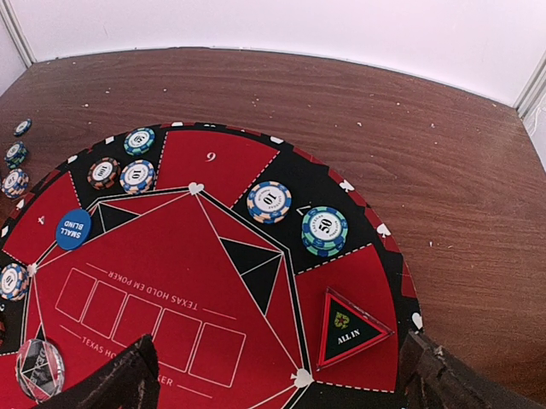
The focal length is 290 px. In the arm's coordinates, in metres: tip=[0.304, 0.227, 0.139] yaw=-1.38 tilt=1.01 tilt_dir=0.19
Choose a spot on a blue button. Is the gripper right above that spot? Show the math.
Blue button: pixel (72, 232)
Where the gripper would land: (280, 367)
Error right in the picture: about -0.215 m
Error up in the picture: about 0.109 m
Picture right, in the arm's axes = (cos(yaw), sin(yaw)) = (cos(-1.38), sin(-1.38)) = (0.190, -0.982)
Picture up, in the arm's axes = (-sin(yaw), cos(yaw)) = (0.982, 0.190)
Move = error right * picture right + error up * picture up = -0.215 * (0.190, -0.982) + 0.109 * (0.982, 0.190) = (0.066, 0.232) m
New position = tip + move = (0.304, 0.227) + (0.066, 0.232) = (0.370, 0.459) m
Length of the move = sqrt(0.066^2 + 0.232^2) = 0.241 m
Lined up (within 0.02 m)? 0.241 >= 0.02, so no
